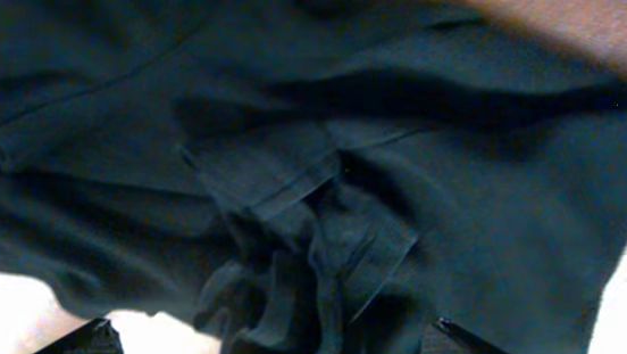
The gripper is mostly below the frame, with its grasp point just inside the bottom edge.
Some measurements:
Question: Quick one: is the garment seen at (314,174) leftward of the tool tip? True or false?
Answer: False.

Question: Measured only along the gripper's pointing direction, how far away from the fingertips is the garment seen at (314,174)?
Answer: 3.1in.

